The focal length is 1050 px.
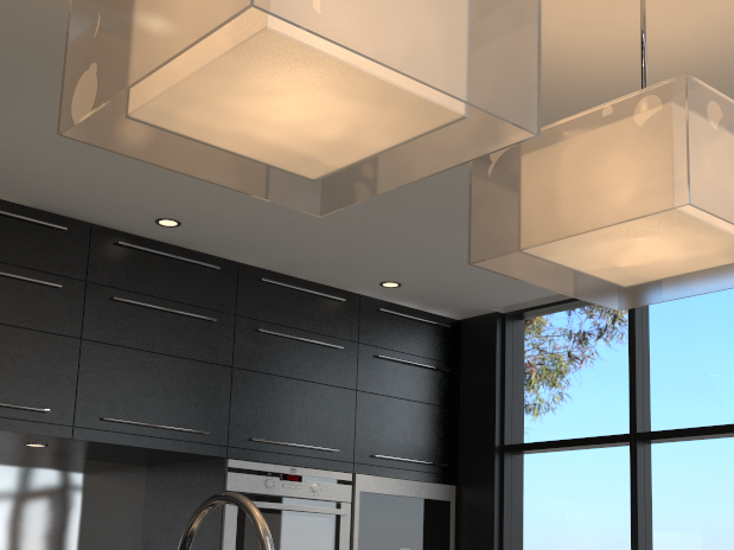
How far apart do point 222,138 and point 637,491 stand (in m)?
3.38

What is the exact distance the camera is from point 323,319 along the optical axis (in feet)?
16.2

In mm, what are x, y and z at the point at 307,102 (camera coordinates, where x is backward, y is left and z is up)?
(-1629, 91, 261)

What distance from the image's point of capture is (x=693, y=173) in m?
1.93

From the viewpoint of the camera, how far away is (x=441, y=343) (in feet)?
17.9

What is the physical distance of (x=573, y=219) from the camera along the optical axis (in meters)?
2.10

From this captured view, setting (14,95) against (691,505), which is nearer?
(14,95)

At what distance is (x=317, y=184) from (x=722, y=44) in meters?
1.30

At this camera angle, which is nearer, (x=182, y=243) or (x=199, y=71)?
(x=199, y=71)

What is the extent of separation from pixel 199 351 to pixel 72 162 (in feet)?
3.65

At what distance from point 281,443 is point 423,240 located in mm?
1123

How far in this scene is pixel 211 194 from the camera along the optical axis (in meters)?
3.92

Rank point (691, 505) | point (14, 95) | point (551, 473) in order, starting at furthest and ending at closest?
1. point (551, 473)
2. point (691, 505)
3. point (14, 95)

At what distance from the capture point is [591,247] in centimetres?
225

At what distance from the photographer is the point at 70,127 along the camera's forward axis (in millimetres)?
1675

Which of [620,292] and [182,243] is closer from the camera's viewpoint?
[620,292]

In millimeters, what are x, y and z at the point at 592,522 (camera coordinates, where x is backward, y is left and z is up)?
(-4790, -1047, -1146)

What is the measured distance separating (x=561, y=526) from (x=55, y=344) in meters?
2.49

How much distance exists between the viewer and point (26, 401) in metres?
3.91

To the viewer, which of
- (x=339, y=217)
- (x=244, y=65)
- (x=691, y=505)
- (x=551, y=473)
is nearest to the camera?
(x=244, y=65)

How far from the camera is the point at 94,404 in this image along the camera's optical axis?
13.4ft

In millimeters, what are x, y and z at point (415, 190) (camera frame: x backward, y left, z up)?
(-3806, -174, 301)

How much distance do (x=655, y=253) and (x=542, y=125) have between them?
1.06m
